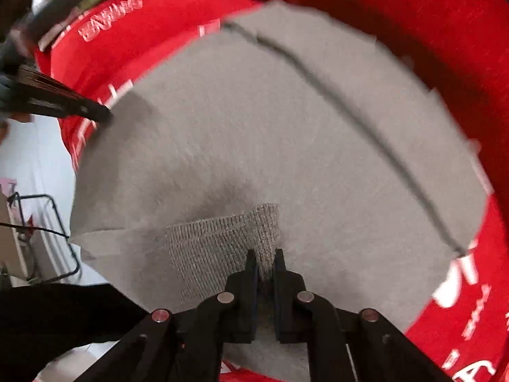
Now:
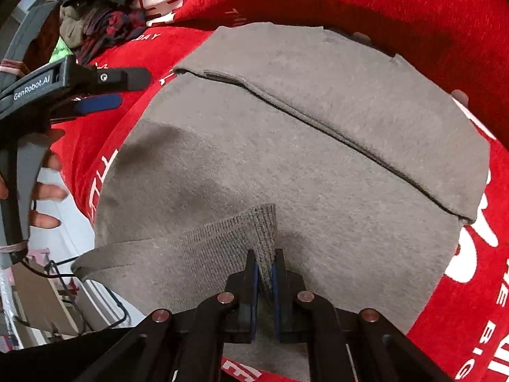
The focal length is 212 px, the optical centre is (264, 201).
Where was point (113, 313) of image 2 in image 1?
[65, 263]
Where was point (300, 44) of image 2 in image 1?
[353, 45]
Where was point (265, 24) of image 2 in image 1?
[323, 14]
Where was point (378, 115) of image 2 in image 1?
[412, 135]
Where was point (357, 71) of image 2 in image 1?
[400, 89]
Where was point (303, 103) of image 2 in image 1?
[353, 99]
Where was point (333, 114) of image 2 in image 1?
[377, 119]
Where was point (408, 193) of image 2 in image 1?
[423, 213]
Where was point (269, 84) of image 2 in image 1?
[323, 69]
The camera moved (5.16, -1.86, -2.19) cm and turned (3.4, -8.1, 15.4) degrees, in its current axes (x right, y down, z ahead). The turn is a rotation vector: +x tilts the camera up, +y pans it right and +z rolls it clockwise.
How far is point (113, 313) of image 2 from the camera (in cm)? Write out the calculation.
Same point in image 1: (65, 263)
Lens distortion: too large to triangulate
Estimated depth ≈ 88.8 cm
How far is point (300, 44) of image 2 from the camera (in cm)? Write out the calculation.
Same point in image 1: (353, 45)
Lens distortion: too large to triangulate
Estimated depth ≈ 27.1 cm
